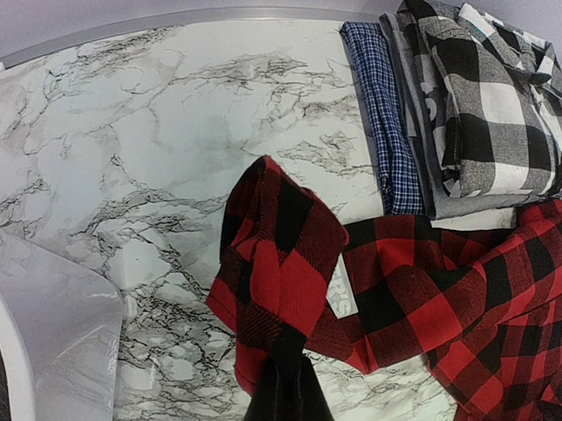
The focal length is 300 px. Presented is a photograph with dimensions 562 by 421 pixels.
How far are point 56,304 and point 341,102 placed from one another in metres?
0.324

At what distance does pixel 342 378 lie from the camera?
0.240 m

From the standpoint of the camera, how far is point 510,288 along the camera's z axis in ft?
0.647

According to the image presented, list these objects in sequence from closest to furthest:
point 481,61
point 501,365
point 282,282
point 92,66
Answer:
1. point 282,282
2. point 481,61
3. point 92,66
4. point 501,365

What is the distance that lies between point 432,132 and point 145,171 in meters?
0.250

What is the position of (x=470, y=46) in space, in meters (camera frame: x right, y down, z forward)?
(0.151, -0.140, 0.184)

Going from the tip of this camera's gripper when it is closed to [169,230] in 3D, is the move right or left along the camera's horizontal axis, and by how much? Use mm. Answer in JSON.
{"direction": "left", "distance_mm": 99}

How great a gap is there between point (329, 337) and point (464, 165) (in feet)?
0.543

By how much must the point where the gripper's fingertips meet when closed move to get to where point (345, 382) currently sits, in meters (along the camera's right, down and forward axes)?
(0.053, 0.100, 0.147)

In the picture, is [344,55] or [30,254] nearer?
[30,254]

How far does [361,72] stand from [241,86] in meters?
0.117

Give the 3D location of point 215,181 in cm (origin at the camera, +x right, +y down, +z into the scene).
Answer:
(-6.0, -2.9, 24.5)

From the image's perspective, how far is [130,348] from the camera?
218mm

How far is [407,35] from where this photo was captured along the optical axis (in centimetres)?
22.8

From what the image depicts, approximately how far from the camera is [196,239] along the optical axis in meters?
0.237

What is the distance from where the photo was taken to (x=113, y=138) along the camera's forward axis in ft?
0.772

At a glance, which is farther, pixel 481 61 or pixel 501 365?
pixel 501 365

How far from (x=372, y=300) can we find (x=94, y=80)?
0.341m

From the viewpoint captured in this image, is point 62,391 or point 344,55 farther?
point 344,55

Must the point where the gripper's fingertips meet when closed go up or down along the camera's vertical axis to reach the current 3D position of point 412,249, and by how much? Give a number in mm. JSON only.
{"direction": "up", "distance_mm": 25}

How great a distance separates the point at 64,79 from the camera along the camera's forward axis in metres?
0.233

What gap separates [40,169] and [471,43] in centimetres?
40.9

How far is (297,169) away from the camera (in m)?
0.255

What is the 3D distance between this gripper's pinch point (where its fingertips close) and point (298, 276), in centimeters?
3.4

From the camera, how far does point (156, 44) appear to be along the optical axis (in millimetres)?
251

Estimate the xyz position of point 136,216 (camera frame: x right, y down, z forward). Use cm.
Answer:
(-12.8, 0.0, 23.2)

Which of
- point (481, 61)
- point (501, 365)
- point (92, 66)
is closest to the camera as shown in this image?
point (481, 61)
